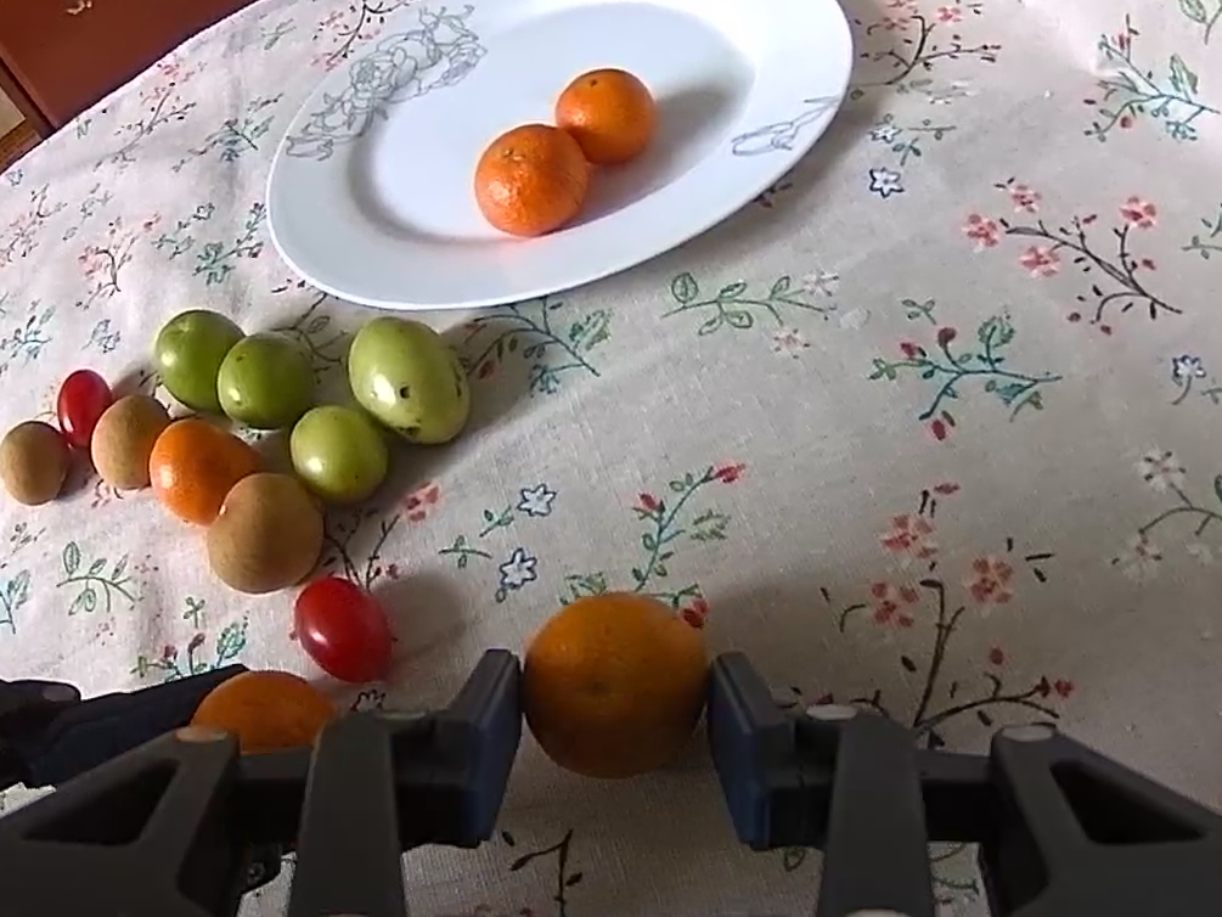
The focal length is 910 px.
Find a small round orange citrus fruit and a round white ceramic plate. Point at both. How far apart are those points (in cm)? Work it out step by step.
Small round orange citrus fruit: pixel (618, 671), depth ≈ 13.4 cm
Round white ceramic plate: pixel (732, 34), depth ≈ 28.8 cm
Gap across the image ≈ 18.4 cm
Depth gap = 28.8 − 13.4 = 15.4 cm
Straight-line distance = √(gap across the image² + depth gap²) = √(18.4² + 15.4²) = 24.0 cm
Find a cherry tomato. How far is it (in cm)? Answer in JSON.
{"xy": [341, 628], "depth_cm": 19.0}
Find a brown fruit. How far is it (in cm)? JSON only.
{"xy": [266, 534], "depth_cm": 20.5}
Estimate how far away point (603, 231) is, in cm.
24.4
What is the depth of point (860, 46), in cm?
27.7
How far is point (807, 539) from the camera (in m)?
0.187
